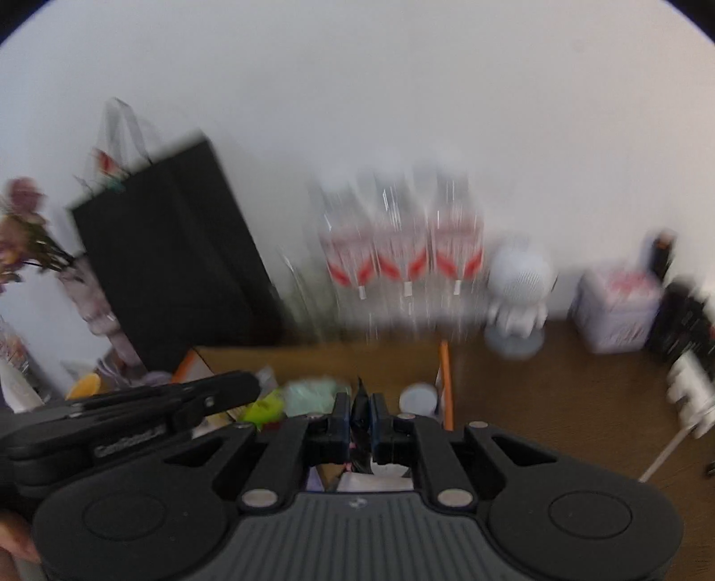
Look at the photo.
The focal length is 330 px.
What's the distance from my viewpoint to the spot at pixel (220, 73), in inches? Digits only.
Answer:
11.1
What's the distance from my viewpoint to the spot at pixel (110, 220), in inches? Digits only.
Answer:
12.8
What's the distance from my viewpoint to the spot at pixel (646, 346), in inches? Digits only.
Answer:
13.0
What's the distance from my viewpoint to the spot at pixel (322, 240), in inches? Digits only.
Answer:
15.0
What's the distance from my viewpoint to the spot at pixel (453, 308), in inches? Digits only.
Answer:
15.6
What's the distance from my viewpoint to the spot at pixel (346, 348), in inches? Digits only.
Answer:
14.0
